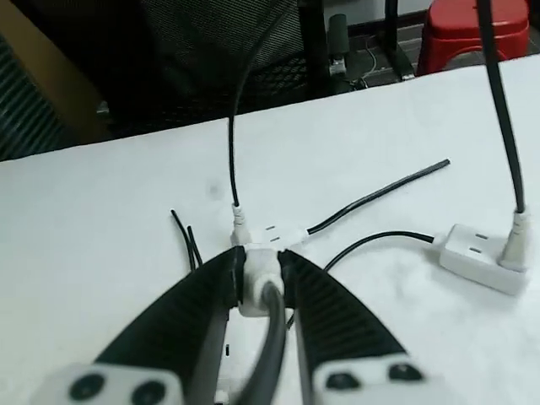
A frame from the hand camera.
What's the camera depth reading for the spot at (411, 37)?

Approx. 1762 millimetres.

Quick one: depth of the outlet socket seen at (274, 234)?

Approx. 299 millimetres.

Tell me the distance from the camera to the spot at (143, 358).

Approx. 82 millimetres.

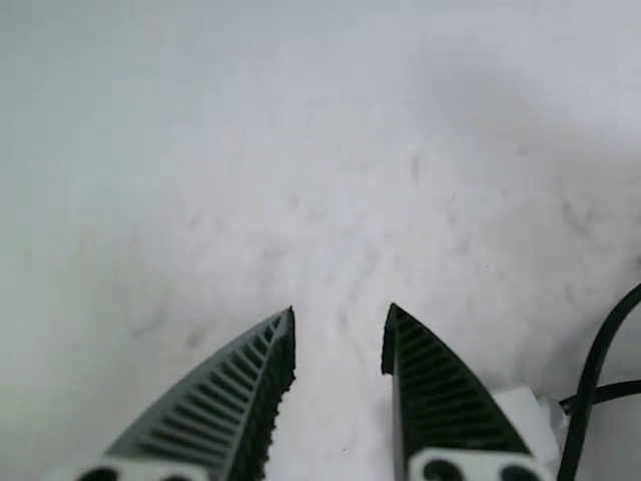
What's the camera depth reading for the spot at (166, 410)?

Approx. 89 millimetres.

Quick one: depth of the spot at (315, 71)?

Approx. 240 millimetres.

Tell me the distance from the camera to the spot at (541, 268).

Approx. 187 millimetres.

